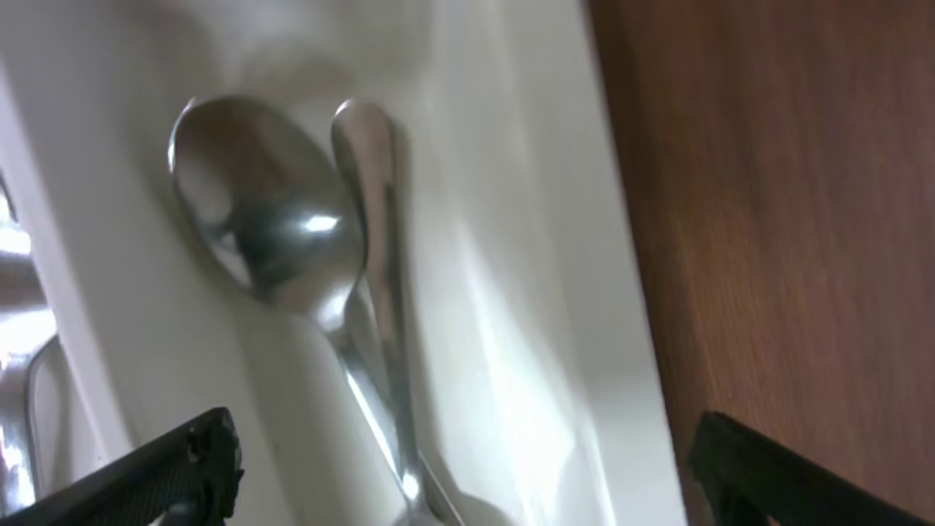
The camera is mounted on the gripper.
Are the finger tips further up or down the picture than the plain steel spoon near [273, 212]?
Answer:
down
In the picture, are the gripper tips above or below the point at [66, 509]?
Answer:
above
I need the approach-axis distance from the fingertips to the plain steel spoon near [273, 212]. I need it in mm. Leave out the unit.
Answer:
56
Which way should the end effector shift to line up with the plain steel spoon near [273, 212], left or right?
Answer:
left
